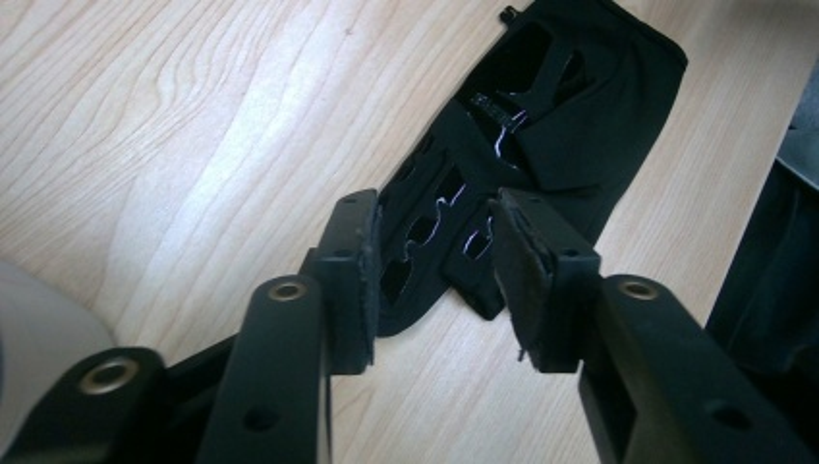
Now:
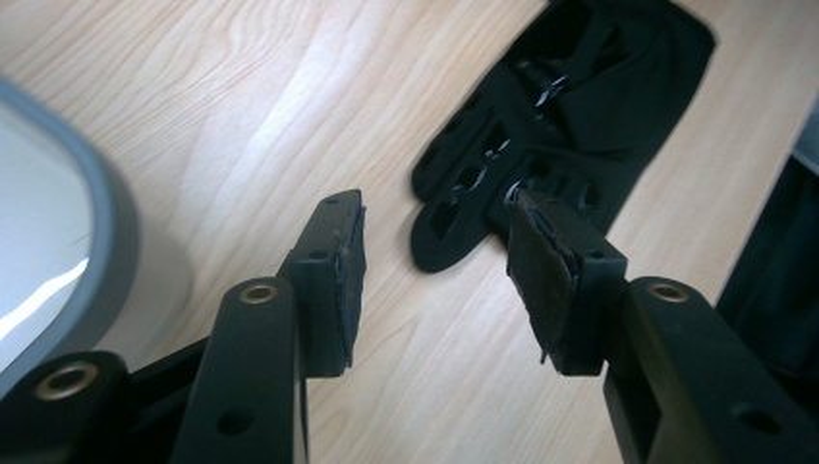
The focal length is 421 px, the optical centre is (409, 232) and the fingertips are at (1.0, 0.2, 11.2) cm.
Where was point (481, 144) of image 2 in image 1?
[435, 191]
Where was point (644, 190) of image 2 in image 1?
[617, 225]
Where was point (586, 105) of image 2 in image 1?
[549, 139]
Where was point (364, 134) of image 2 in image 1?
[309, 186]
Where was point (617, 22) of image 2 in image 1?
[578, 48]
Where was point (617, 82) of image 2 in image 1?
[581, 112]
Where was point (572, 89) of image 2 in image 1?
[533, 124]
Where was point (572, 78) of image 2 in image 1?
[532, 111]
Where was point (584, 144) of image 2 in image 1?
[548, 182]
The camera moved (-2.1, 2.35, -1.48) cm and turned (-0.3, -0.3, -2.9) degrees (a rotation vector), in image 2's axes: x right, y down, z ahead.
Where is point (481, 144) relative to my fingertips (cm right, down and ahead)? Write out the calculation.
In image 1: (435, 191)
Lens distortion: small
Corrected for the turn = (435, 191) rotated by (0.3, 0.3, 2.9) degrees = (439, 190)
Disparity in y = 190 − 144 = 46 px
Pixels from centre = 190 − 232 = -42 px
Depth = (focal length × move down − pixels from centre × move ahead) ÷ disparity = (421 × 2.35 − (-42) × (-1.48)) ÷ 46 = (989.35 − 62.16) ÷ 46 = 927.19 ÷ 46 = 20.2 cm
Right of the camera = (x − centre x) × depth ÷ focal length = (481 − 409) × 20.2 ÷ 421 = 3.5 cm
Down from the camera = (y − centre y) × depth ÷ focal length = (144 − 232) × 20.2 ÷ 421 = -4.2 cm
Offset = (right, down, depth) − fingertips = (3.5, -4.2, 20.2) − (1.0, 0.2, 11.2) = (2.5, -4.4, 9.0) cm
If I closed now, would that point be between the fingertips? no
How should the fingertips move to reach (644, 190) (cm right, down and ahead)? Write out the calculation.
In image 1: (617, 225)
Lens distortion: small
Corrected for the turn = (617, 225) rotated by (0.3, 0.3, 2.9) degrees = (620, 233)
Disparity in y = 233 − 190 = 43 px
Pixels from centre = 233 − 232 = 1 px
Depth = (focal length × move down − pixels from centre × move ahead) ÷ disparity = (421 × 2.35 − 1 × (-1.48)) ÷ 43 = (989.35 − (-1.48)) ÷ 43 = 990.83 ÷ 43 = 23.0 cm
Right of the camera = (x − centre x) × depth ÷ focal length = (644 − 409) × 23.0 ÷ 421 = 12.8 cm
Down from the camera = (y − centre y) × depth ÷ focal length = (190 − 232) × 23.0 ÷ 421 = -2.3 cm
Offset = (right, down, depth) − fingertips = (12.8, -2.3, 23.0) − (1.0, 0.2, 11.2) = (11.8, -2.5, 11.8) cm
If I closed now, would that point be between the fingertips? no
